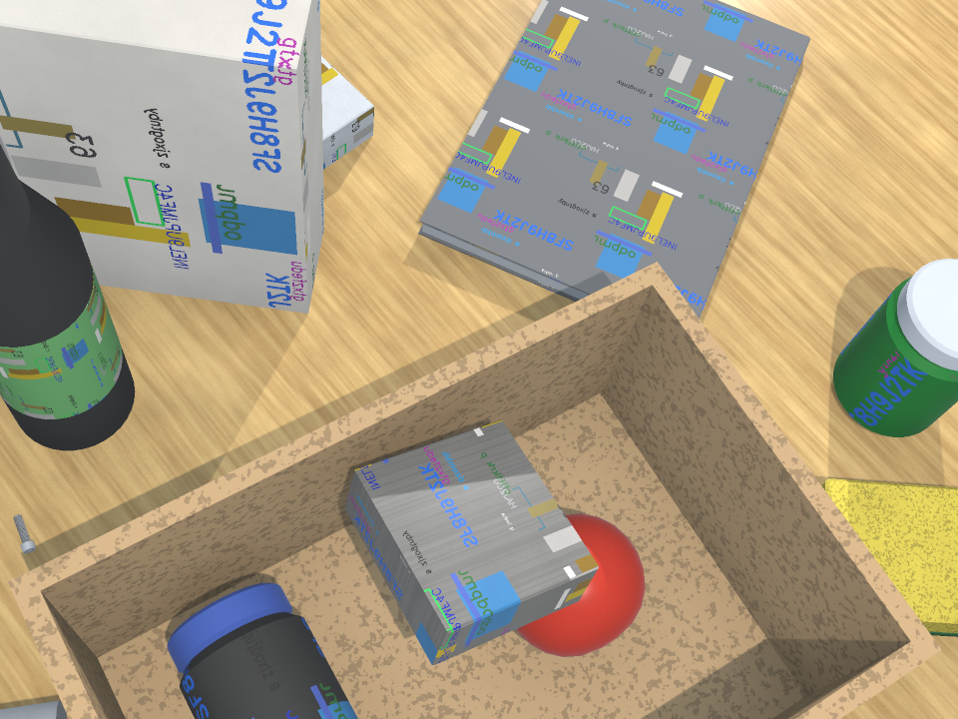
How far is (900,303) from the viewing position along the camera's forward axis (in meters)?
0.576

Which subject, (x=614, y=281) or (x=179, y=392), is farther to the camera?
(x=614, y=281)

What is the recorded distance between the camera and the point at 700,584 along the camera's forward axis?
1.937 feet

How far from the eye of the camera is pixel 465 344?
0.639m

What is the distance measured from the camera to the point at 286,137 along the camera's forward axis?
498 mm

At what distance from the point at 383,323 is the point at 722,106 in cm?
25.0

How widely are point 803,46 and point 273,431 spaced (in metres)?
0.410

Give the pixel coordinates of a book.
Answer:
(619, 144)

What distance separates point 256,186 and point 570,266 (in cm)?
19.4

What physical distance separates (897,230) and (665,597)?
10.88 inches

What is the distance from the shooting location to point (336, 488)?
527 mm

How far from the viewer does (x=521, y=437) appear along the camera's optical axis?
0.615 m

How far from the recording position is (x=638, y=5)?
2.433ft

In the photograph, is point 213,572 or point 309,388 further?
point 309,388

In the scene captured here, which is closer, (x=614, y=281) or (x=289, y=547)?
(x=289, y=547)

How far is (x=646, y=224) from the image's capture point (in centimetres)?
67.0

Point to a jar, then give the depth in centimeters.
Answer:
(254, 661), 49.2 centimeters

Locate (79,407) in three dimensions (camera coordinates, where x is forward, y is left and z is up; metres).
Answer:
(0.551, 0.186, -0.023)

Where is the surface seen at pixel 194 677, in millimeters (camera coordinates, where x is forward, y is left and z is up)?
(497, 120, -134)
